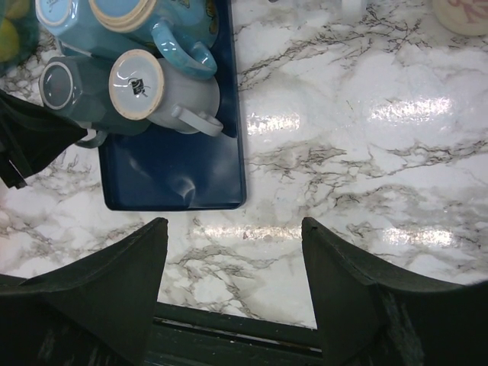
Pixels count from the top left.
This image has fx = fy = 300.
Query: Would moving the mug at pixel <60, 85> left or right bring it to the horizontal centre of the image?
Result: right
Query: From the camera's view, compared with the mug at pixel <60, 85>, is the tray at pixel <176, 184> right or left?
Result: right
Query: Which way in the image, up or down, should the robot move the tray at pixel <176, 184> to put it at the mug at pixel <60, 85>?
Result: up
